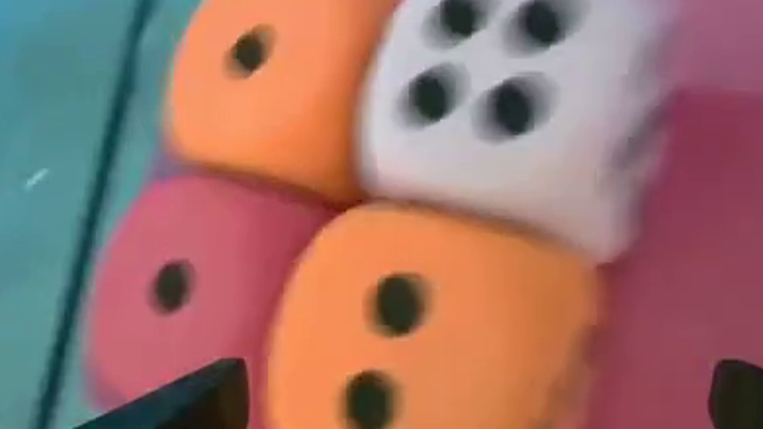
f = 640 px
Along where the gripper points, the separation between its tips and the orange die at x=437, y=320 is 47 millimeters.
